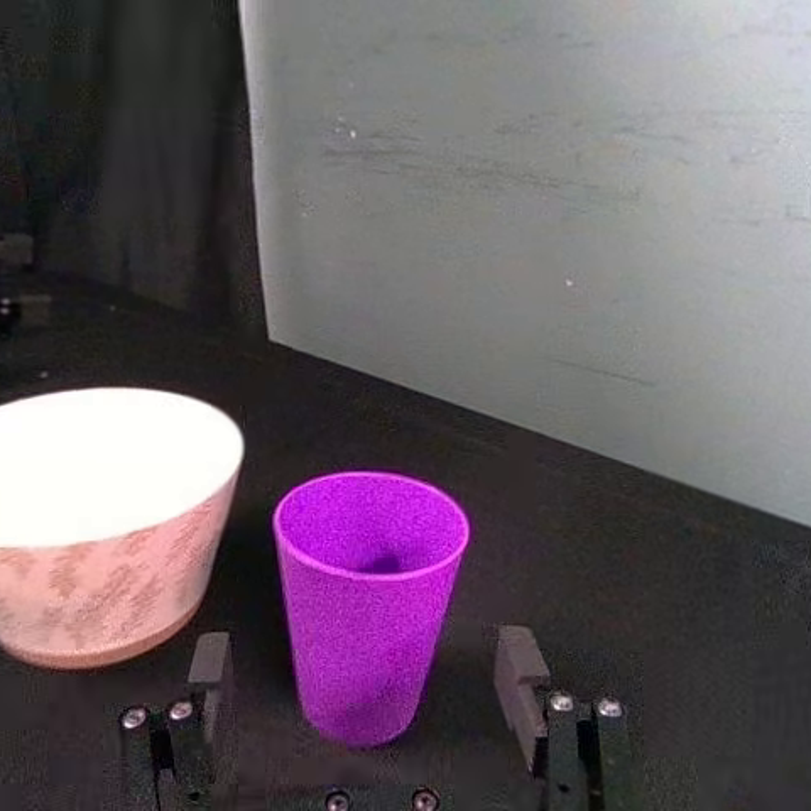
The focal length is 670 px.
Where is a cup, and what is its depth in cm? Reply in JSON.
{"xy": [370, 541], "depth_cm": 26.1}
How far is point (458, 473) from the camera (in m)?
0.432
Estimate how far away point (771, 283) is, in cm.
60.1
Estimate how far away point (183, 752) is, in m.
0.127
